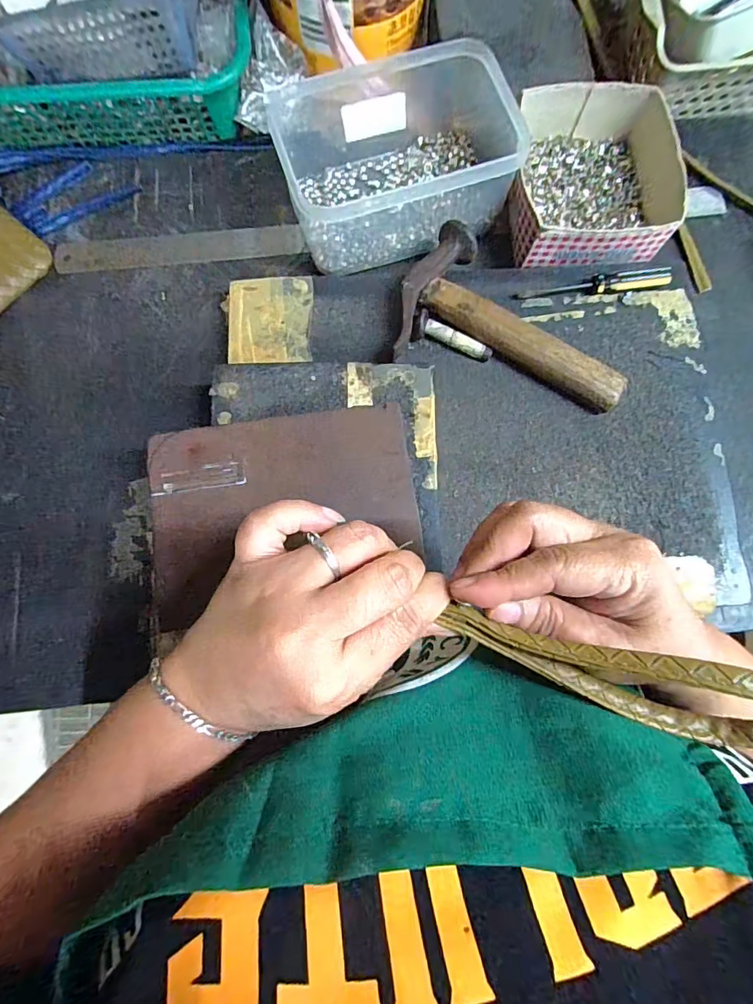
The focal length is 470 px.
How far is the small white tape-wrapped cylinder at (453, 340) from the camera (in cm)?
39.1
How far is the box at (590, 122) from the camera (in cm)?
41.4
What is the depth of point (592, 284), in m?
0.393
